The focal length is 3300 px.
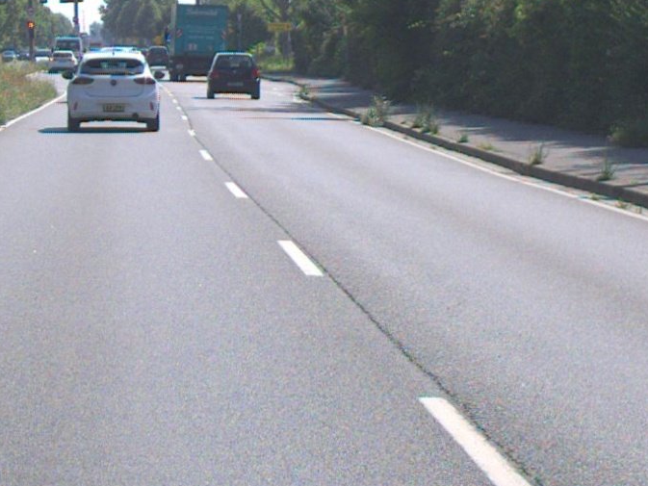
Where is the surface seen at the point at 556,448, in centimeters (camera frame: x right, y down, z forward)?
(92, 81, 1320)

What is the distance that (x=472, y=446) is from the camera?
13.2m

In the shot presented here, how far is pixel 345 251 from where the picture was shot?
84.1 feet

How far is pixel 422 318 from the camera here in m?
19.6

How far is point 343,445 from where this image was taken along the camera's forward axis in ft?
43.5

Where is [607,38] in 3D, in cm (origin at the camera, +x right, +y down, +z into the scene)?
(481, -346, 5626)

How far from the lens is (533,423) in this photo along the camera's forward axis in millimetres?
14123

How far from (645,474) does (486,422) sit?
1.77 m

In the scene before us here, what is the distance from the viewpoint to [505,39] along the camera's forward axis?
7388 centimetres

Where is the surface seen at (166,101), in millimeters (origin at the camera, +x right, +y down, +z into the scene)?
(-2839, -2523, 59326)

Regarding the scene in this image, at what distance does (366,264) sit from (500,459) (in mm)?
11570

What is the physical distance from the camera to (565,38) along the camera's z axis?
59882 millimetres

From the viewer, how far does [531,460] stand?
1279cm

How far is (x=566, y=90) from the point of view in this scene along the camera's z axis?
60.6 metres
